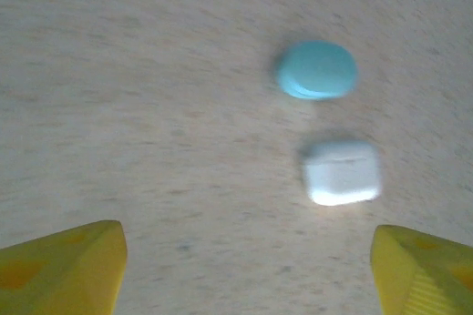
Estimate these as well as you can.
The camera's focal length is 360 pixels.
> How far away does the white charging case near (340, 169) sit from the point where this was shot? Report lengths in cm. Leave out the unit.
24.8
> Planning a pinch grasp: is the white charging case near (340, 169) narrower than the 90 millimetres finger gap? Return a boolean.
True
